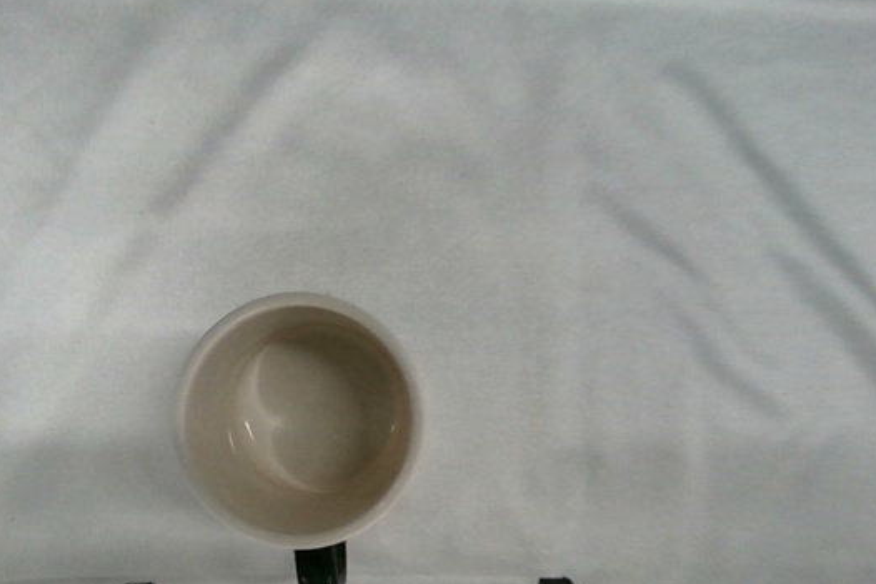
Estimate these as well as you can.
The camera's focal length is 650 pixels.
Which side of the image centre has room free of the cup, left or right?
Right.
If I pad the canvas so the cup ends up centred, which side needs the extra padding, left or right?
Left.
